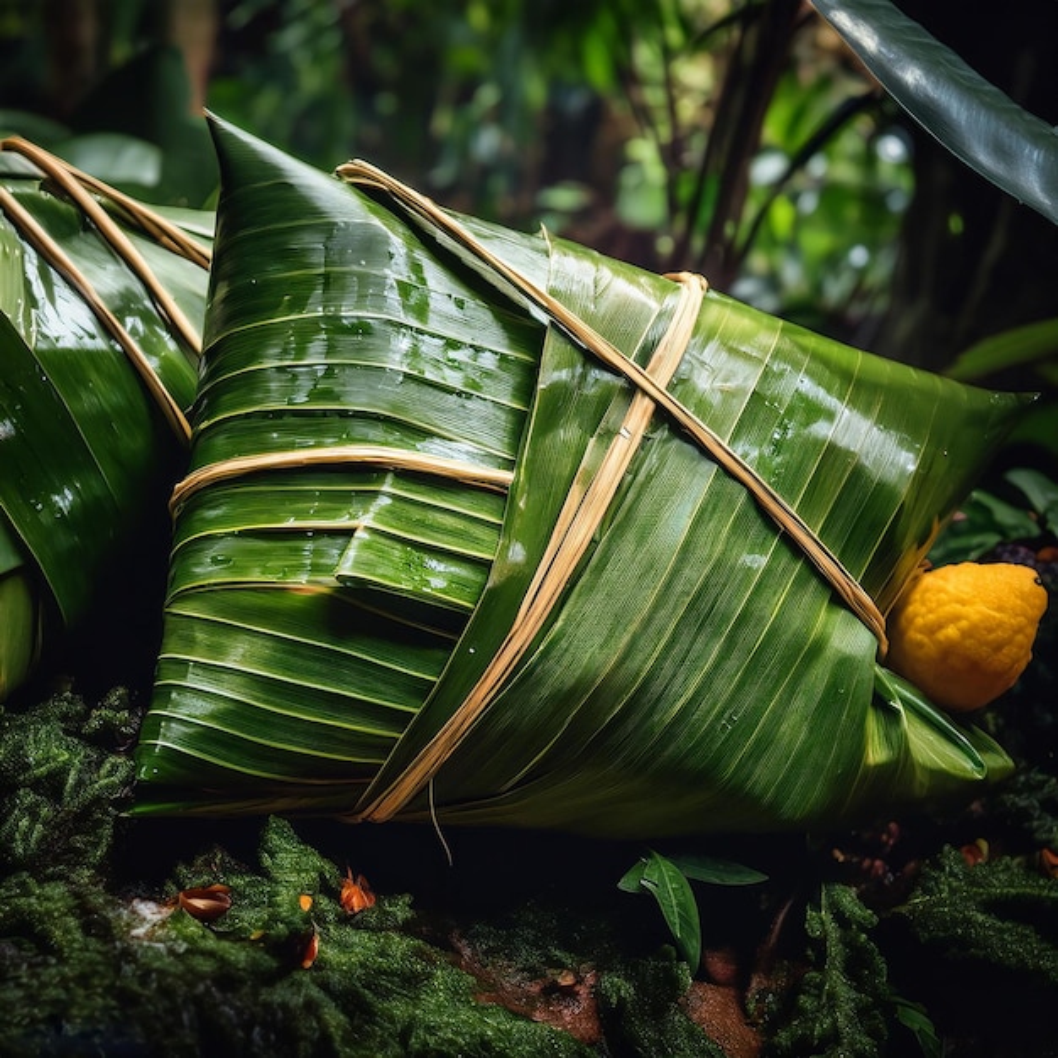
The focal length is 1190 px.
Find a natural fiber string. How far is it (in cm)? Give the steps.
Pixel: (551, 563)
Edges: (379, 822), (703, 279)
Span in the image = √((703 - 379)² + (822 - 279)²) = 632 px
Physical span ≈ 17.0 cm
Depth = focal length × physical span / span in the image = 1190 × 17.0 / 632 = 32.0 cm
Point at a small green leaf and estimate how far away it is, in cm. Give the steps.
Pixel: (675, 906)
Edges: (653, 852), (697, 967)
Span in the image = √((697 - 653)² + (967 - 852)²) = 123 px
Physical span ≈ 3.5 cm
Depth = focal length × physical span / span in the image = 1190 × 3.5 / 123 = 33.9 cm
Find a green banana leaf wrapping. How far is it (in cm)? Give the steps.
Pixel: (531, 539)
Edges: (193, 458), (1004, 756)
Span in the image = √((1004 - 193)² + (756 - 458)²) = 864 px
Physical span ≈ 24.0 cm
Depth = focal length × physical span / span in the image = 1190 × 24.0 / 864 = 33.1 cm
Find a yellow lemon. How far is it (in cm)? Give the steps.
Pixel: (965, 631)
Edges: (901, 675), (1038, 578)
Span in the image = √((1038 - 901)² + (675 - 578)²) = 168 px
Physical span ≈ 5.2 cm
Depth = focal length × physical span / span in the image = 1190 × 5.2 / 168 = 36.8 cm
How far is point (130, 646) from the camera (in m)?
0.371
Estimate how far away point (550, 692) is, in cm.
31.9
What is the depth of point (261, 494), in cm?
32.8
